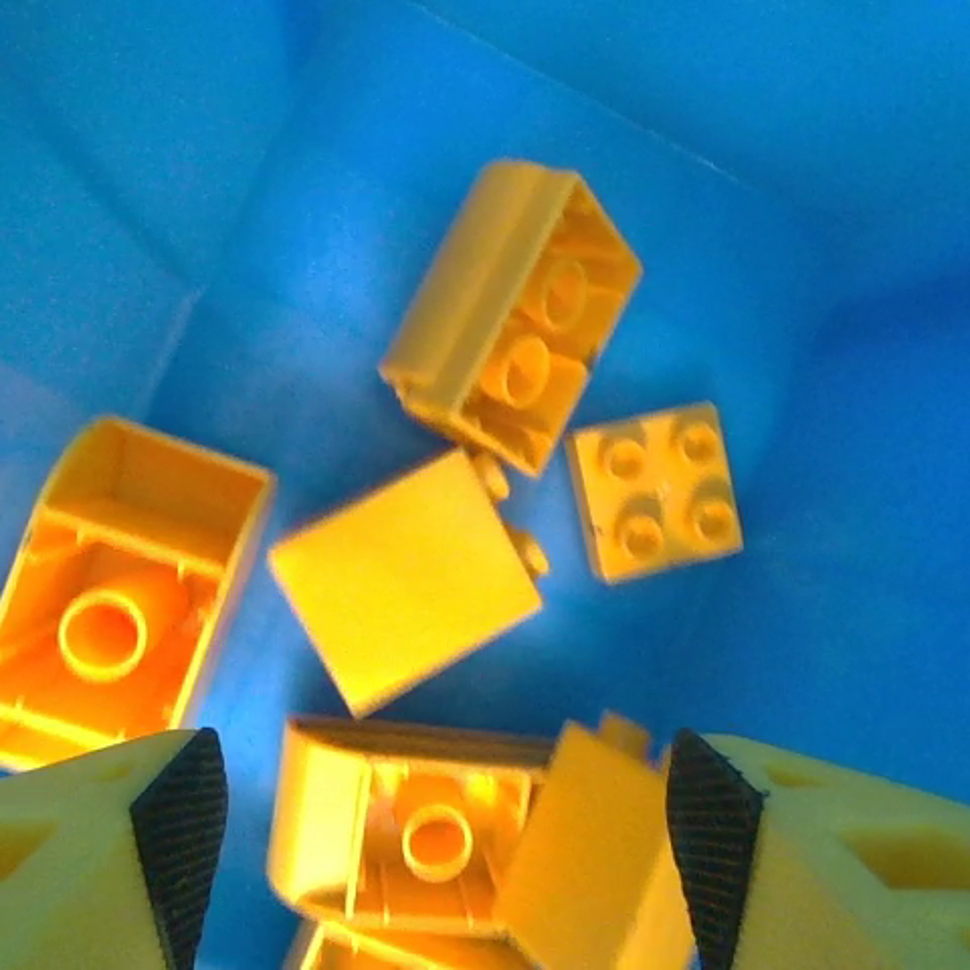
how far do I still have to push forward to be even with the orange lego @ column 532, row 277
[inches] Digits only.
3
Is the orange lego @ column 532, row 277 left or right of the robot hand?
right
